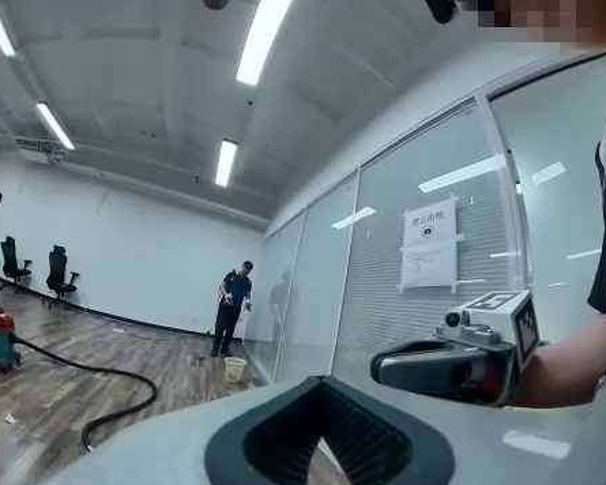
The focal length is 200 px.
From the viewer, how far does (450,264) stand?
81.8cm

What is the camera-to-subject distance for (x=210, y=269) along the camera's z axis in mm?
4125

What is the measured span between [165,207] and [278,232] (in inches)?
99.40

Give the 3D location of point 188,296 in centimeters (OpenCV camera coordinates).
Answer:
(-233.8, 101.9, 381.8)

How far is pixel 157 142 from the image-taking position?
3672 mm

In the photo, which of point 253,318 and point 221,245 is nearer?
point 253,318

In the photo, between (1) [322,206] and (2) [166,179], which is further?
(2) [166,179]

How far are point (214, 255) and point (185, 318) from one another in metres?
1.419

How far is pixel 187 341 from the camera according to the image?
10.397 ft

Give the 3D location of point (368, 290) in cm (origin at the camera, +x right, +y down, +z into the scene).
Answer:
(42.1, 30.4, 125.6)

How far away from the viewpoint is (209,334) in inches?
149.21

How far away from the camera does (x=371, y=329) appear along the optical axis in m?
1.120

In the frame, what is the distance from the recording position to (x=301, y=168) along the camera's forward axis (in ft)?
11.624

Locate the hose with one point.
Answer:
[124, 410]

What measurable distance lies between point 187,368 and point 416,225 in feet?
9.309

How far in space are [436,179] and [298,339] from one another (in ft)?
5.755

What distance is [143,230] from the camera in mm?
3699

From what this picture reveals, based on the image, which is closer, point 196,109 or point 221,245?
point 196,109
